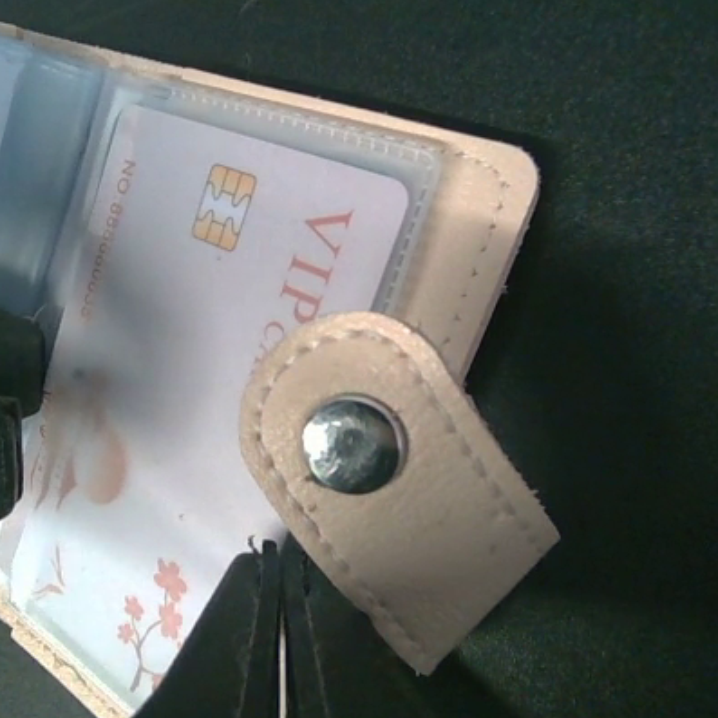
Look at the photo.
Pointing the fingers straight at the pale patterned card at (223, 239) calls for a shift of 0.9 centimetres left and 4.0 centimetres up.
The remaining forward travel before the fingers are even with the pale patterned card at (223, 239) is 2.8 centimetres.
